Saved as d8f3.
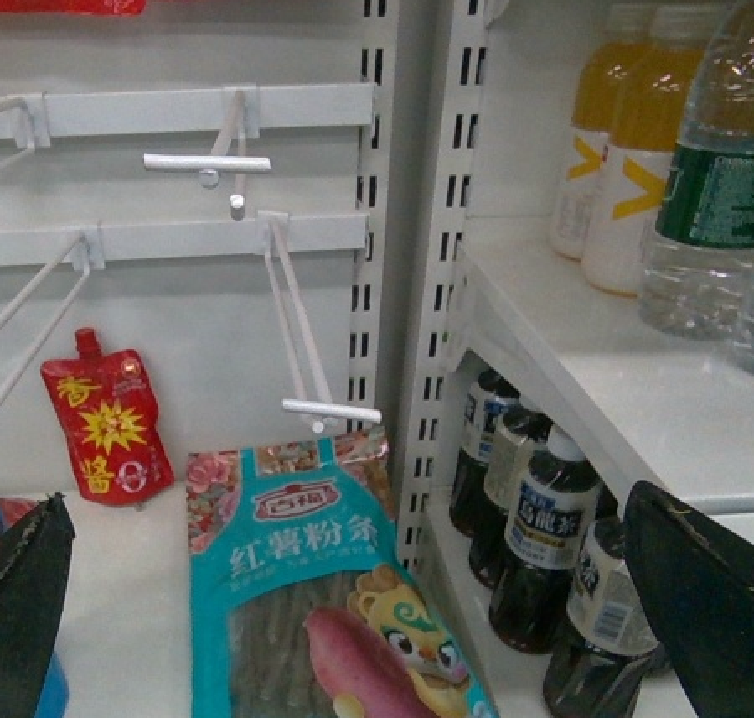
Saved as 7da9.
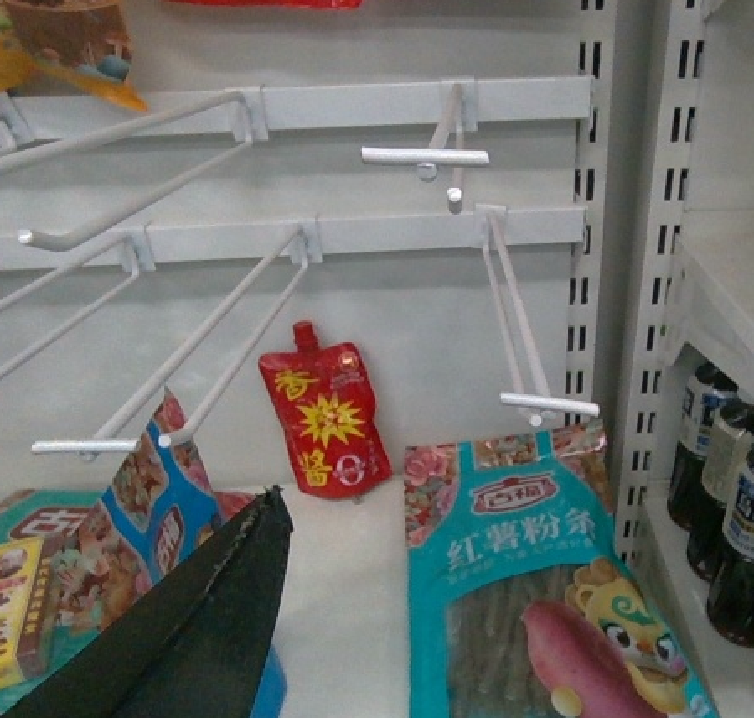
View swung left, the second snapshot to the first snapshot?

no

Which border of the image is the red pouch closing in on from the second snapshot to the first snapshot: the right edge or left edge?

left edge

